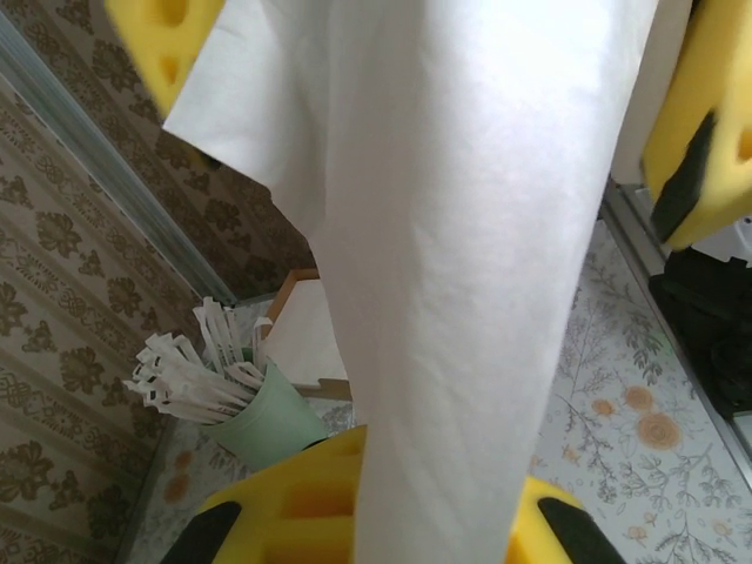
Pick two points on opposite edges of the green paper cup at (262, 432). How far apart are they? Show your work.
Physical span ≈ 9.8 cm
Endpoints: (237, 457), (301, 396)
Apparent span = √((301 - 237)² + (457 - 396)²) = 88 px
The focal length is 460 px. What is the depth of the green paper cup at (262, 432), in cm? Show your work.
Distance from the camera = focal length · physical span / apparent span = 460 · 9.8 / 88 = 51.2 cm
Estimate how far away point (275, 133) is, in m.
0.096
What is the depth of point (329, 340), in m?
0.676
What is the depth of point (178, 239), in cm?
83.8
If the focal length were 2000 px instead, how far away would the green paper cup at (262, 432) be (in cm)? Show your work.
Distance from the camera = focal length · physical span / apparent span = 2000 · 9.8 / 88 = 222.7 cm
